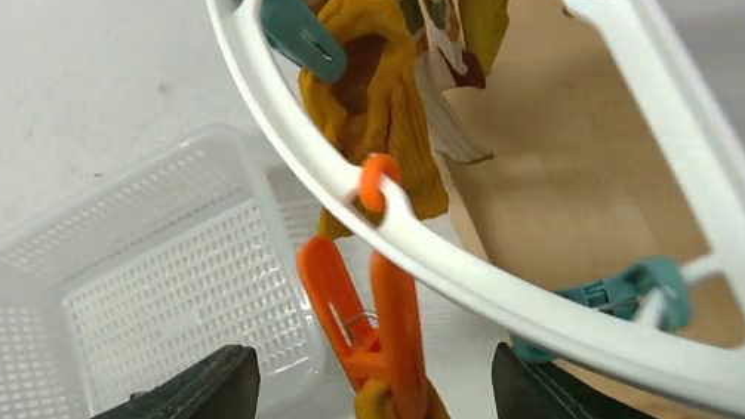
1. Moving the gripper left: does that take it away from the teal clip located at (295,33)? (Y/N)
N.
2. Ignoring left and right, is the teal clip located at (295,33) up or down from the sock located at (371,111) in the picture?
Up.
3. Vertically in the image, from the teal clip located at (295,33) to the orange clip located at (390,363): up or down?
Down.
